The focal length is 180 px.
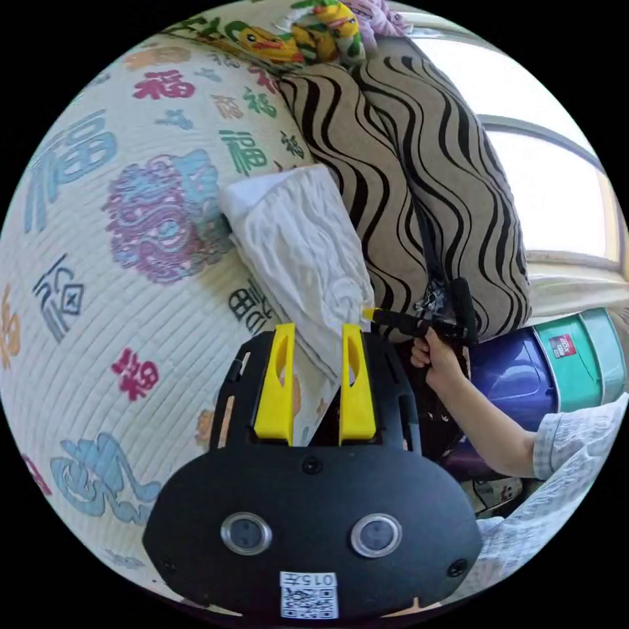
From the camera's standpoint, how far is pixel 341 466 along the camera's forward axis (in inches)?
1.75

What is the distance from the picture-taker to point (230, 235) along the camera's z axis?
0.570 feet

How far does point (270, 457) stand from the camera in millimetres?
47

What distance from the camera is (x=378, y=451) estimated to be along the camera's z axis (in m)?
0.048

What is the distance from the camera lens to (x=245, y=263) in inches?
7.28

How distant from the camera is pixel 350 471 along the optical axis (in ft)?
0.141

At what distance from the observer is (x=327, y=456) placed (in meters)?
0.047

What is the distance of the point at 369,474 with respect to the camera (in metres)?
0.041
